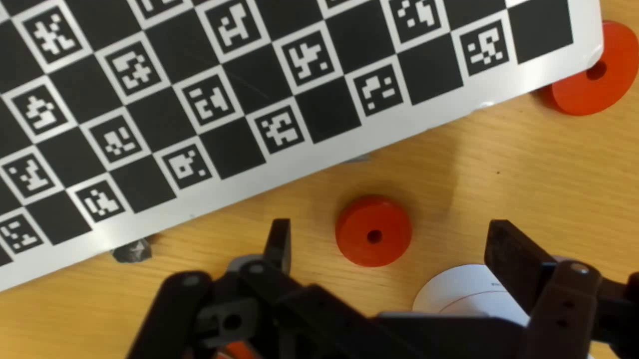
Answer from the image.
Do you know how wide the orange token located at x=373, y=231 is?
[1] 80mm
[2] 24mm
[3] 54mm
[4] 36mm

[4] 36mm

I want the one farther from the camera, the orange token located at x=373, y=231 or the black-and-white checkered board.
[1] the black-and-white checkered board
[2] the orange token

[2] the orange token

